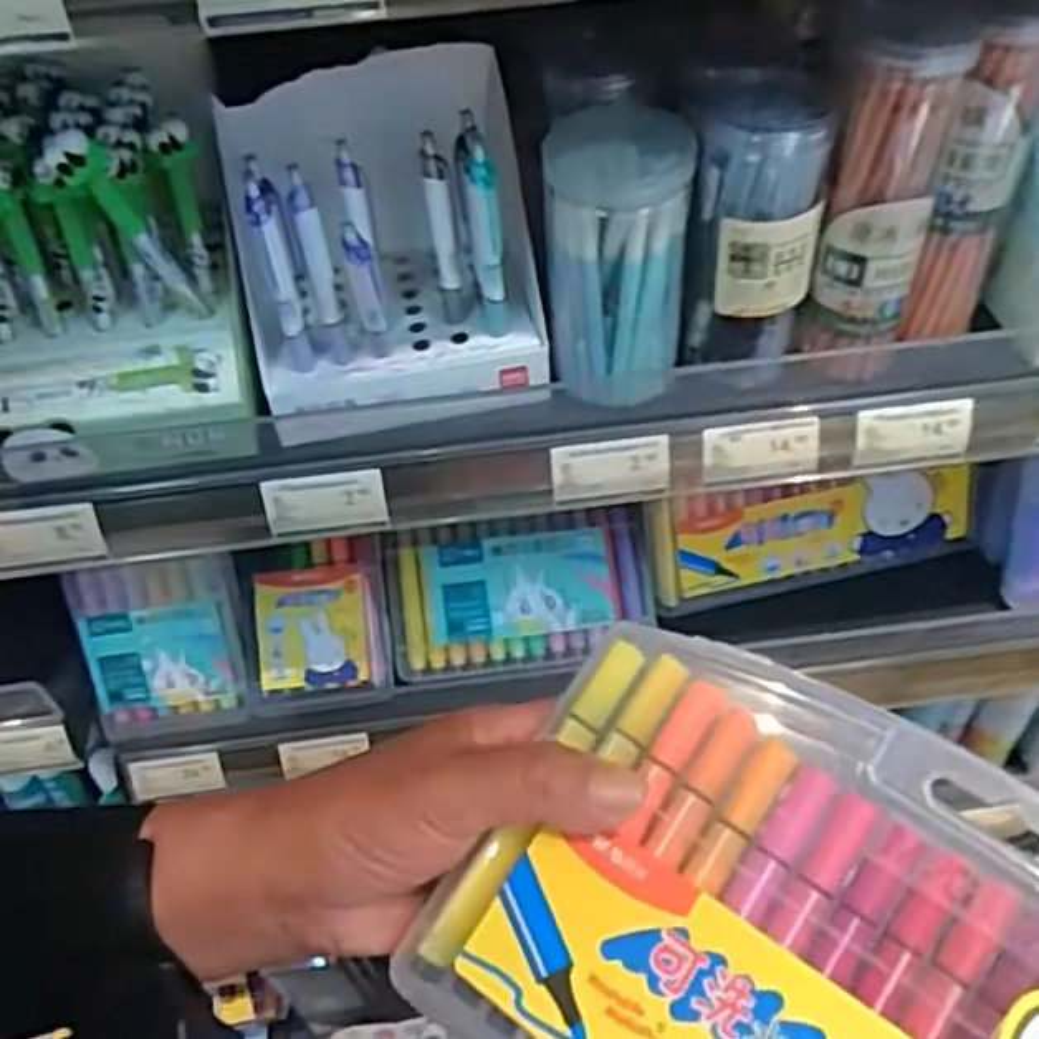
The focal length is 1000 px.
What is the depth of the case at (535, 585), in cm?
75.8
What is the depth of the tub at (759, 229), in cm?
51.6
